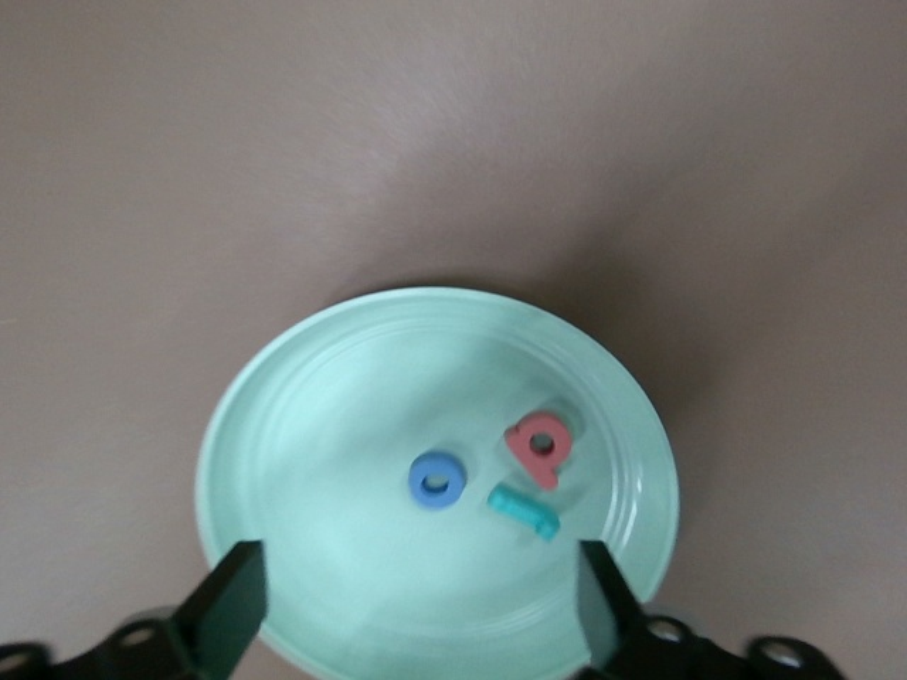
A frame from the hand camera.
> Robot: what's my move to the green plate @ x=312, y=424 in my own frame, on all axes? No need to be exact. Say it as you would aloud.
Left by fifty-two millimetres, up by twenty-two millimetres and forward by seventy-four millimetres.
